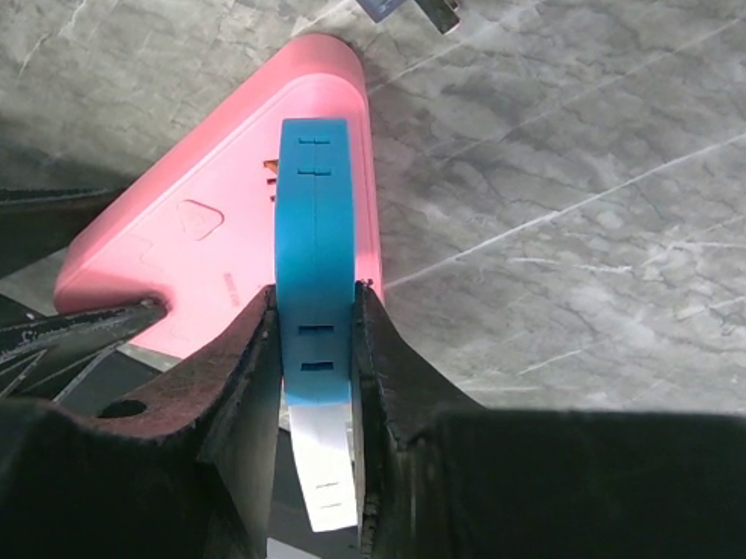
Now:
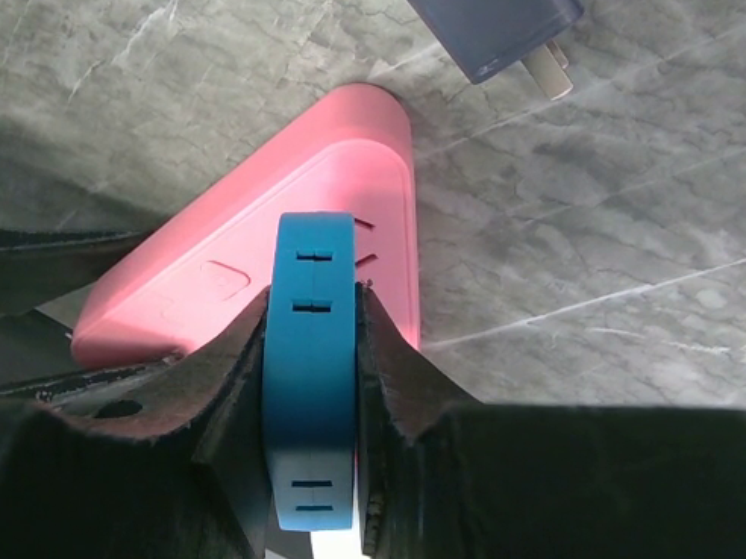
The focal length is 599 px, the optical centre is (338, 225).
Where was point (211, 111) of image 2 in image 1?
[153, 75]
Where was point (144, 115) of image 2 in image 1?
[92, 84]
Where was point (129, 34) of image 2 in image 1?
[73, 6]
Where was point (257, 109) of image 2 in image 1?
[195, 71]
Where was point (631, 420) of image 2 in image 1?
on the gripper
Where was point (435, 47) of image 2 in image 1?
[347, 1]
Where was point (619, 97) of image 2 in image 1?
[508, 37]
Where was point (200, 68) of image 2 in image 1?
[141, 35]
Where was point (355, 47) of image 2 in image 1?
[278, 6]
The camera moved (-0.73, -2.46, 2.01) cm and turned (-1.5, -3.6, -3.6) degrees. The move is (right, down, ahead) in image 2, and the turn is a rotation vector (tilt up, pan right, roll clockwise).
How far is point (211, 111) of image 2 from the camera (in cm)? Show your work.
Match in image 1: (153, 75)
Lens distortion: small
With the camera's turn undone = (153, 75) rotated by (1.5, 3.6, 3.6) degrees = (202, 51)
Parallax in y = 51 - 111 = -60 px
Pixels from centre = 51 - 225 = -174 px
Depth = (focal length * move down - pixels from centre * move ahead) / parallax = (599 * (-2.46) - (-174) * 2.01) / (-60) = (-1473.54 - (-349.74)) / (-60) = -1123.8 / (-60) = 18.7 cm
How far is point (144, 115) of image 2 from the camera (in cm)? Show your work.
Match in image 1: (92, 84)
Lens distortion: small
With the camera's turn undone = (92, 84) rotated by (1.5, 3.6, 3.6) degrees = (143, 57)
Parallax in y = 57 - 115 = -58 px
Pixels from centre = 57 - 225 = -168 px
Depth = (focal length * move down - pixels from centre * move ahead) / parallax = (599 * (-2.46) - (-168) * 2.01) / (-58) = (-1473.54 - (-337.68)) / (-58) = -1135.86 / (-58) = 19.6 cm
